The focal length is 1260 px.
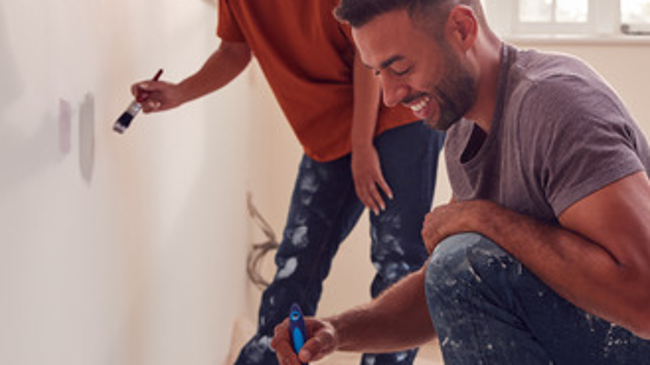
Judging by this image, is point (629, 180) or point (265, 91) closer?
point (629, 180)

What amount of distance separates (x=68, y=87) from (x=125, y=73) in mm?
407

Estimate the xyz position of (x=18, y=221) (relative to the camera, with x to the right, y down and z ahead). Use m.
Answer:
(-0.48, 0.06, 2.01)

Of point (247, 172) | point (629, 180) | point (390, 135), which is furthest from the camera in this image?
point (247, 172)

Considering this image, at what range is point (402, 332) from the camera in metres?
1.67

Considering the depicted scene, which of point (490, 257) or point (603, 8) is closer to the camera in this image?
point (490, 257)

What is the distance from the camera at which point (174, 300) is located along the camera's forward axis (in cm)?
317

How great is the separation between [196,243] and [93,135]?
105cm

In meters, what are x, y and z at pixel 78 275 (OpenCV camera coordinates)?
(-0.45, 0.17, 2.35)

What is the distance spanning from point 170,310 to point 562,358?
5.63 ft

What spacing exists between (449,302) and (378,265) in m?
1.08

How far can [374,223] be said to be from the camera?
2599 mm

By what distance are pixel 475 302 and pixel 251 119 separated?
299 centimetres

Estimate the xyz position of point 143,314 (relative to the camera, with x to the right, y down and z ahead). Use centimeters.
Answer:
(-40, 30, 284)

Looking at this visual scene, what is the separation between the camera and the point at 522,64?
5.23 ft

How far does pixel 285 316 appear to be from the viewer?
2.66m

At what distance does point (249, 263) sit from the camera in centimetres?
434

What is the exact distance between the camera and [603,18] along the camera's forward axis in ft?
16.1

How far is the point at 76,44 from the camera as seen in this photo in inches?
91.9

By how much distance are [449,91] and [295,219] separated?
112cm

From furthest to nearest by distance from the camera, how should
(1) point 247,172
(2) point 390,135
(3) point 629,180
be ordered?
(1) point 247,172 → (2) point 390,135 → (3) point 629,180

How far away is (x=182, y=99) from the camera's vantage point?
2.52m

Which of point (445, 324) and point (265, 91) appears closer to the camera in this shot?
point (445, 324)
